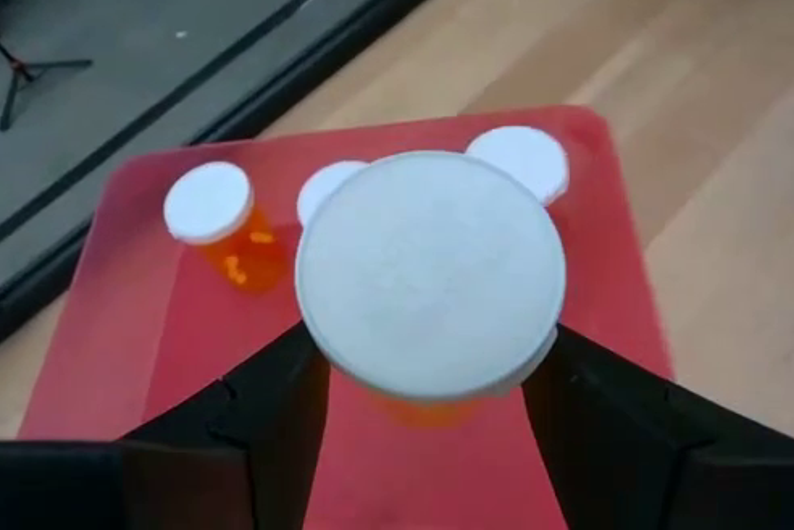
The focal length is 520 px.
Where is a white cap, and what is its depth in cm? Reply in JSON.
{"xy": [431, 270], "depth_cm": 8.0}
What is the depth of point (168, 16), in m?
1.90
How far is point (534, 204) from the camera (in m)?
0.08
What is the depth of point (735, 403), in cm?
22.4
